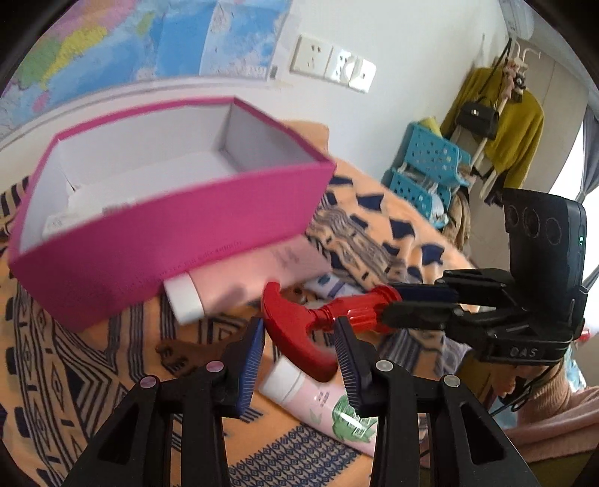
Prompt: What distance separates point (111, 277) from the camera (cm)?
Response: 12.4cm or so.

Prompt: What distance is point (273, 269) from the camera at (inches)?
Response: About 8.2in from the camera.

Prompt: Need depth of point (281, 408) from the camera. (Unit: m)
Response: It's about 0.149m away.

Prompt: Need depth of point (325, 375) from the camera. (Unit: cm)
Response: 10.1cm, roughly.

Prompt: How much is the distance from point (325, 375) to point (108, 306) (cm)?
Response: That's roughly 17.4cm.

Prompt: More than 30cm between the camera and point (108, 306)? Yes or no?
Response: no

